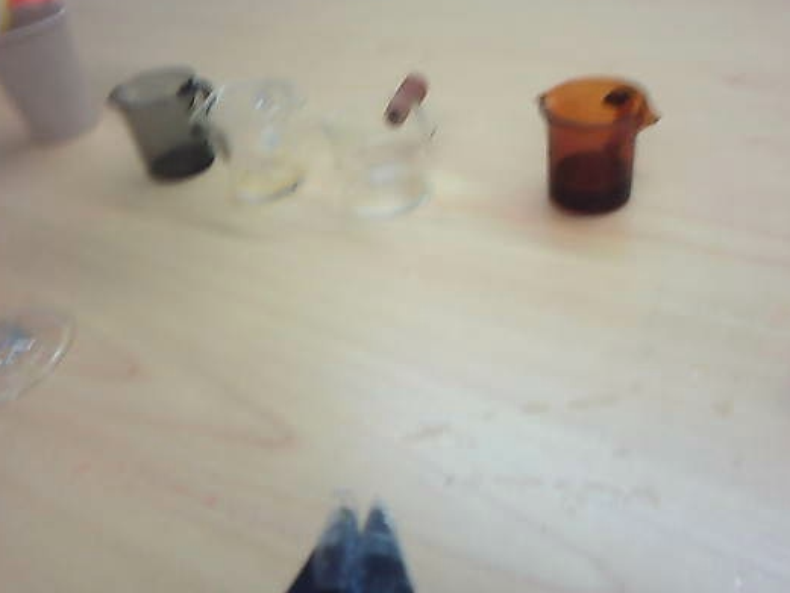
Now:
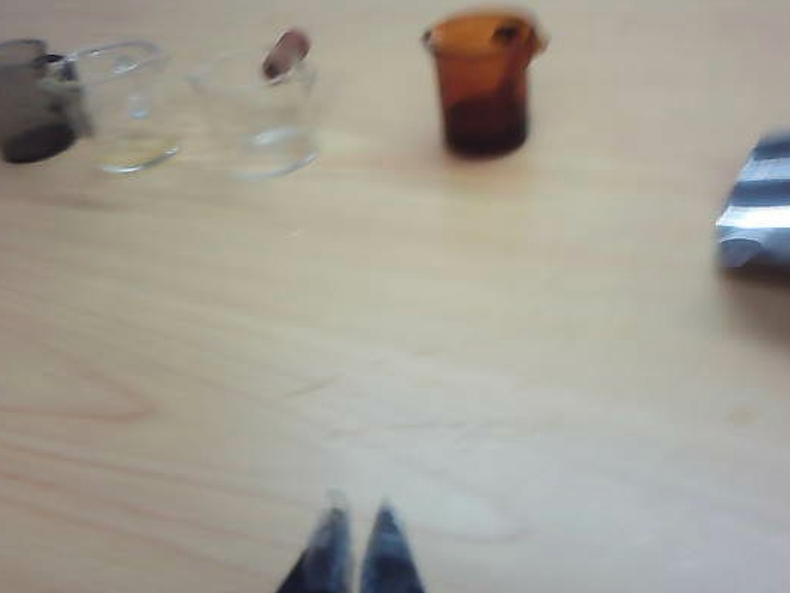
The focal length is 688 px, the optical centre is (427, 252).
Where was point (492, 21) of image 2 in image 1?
[603, 88]
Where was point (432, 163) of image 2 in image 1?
[539, 214]
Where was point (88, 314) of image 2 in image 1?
[235, 341]
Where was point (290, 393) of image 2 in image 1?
[412, 436]
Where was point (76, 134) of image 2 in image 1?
[213, 156]
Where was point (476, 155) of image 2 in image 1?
[582, 211]
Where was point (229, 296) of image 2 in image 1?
[356, 335]
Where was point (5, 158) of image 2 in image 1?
[150, 174]
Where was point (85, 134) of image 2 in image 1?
[221, 158]
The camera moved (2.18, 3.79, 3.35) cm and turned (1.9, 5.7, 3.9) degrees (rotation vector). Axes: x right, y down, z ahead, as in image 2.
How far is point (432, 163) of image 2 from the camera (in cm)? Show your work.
Same point in image 1: (539, 214)
Lens distortion: small
Corrected for the turn = (539, 214) rotated by (-1.9, -5.7, -3.9) degrees = (468, 232)
Parallax in y = 232 - 163 = 69 px
Pixels from centre = 232 - 252 = -20 px
Depth = (focal length * move down - pixels from centre * move ahead) / parallax = (688 * 3.79 - (-20) * 3.35) / 69 = (2607.52 - (-67)) / 69 = 2674.52 / 69 = 38.8 cm
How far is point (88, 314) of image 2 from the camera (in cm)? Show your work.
Same point in image 1: (235, 341)
Lens distortion: small
Corrected for the turn = (235, 341) rotated by (-1.9, -5.7, -3.9) degrees = (165, 383)
Parallax in x = 165 - 88 = 77 px
Pixels from centre = 165 - 427 = -262 px
Depth = (focal length * move right - pixels from centre * move ahead) / parallax = (688 * 2.18 - (-262) * 3.35) / 77 = (1499.84 - (-877.7)) / 77 = 2377.54 / 77 = 30.9 cm
